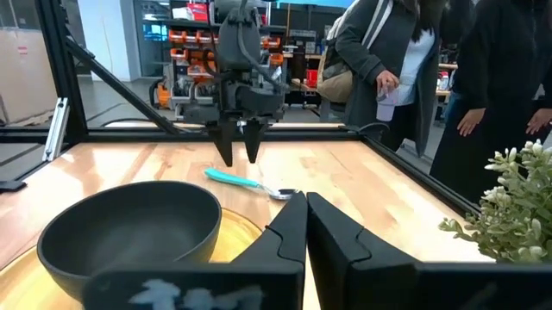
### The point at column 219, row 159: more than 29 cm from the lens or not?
yes

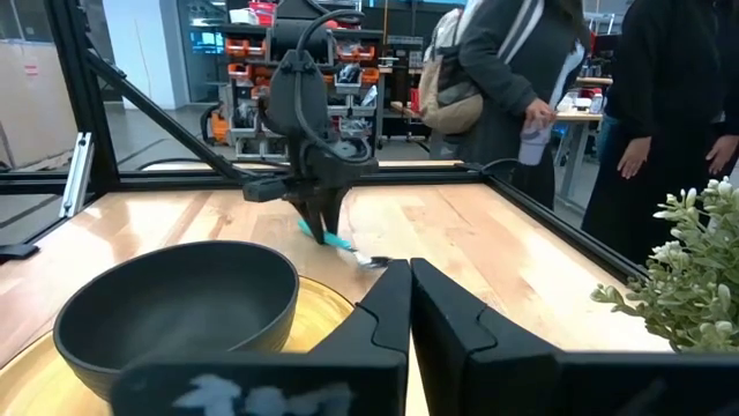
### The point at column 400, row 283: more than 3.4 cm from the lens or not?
yes

